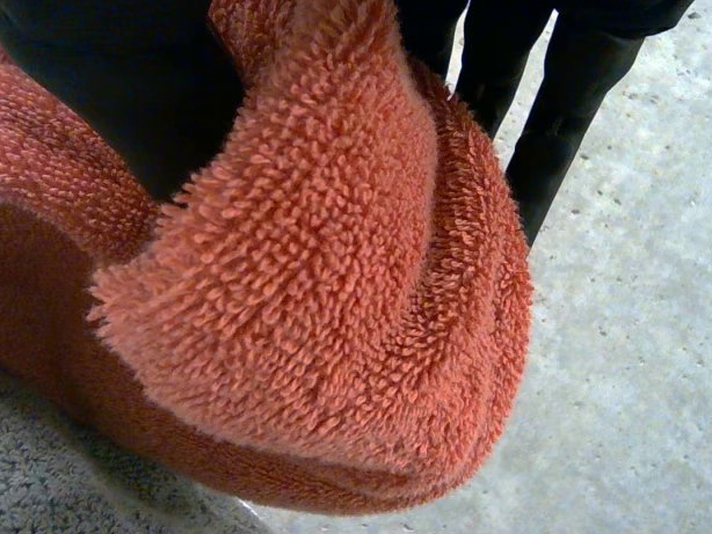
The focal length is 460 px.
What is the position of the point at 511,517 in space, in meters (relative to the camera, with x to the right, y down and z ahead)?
(0.165, 0.265, 0.480)

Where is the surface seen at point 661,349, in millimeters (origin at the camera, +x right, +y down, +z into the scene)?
(346, 93, 512)

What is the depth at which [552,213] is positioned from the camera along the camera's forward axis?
0.55 metres

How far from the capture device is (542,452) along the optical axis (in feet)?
1.61

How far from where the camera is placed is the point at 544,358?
0.51 m

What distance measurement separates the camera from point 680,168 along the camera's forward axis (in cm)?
55.5

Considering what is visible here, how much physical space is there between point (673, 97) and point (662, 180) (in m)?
0.12

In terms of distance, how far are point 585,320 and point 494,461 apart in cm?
18.9

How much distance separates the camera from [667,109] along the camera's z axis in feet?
1.87

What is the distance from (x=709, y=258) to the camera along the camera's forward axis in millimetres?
532

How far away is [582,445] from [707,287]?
0.781 ft

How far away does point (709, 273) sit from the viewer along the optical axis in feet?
1.74

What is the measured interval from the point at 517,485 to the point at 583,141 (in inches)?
16.27

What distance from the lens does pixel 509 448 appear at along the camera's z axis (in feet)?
1.62

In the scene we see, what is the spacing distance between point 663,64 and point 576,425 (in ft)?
1.55

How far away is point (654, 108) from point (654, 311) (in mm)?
260

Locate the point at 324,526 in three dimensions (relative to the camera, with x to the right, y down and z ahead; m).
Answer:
(-0.034, 0.274, 0.480)

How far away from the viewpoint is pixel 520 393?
503 millimetres
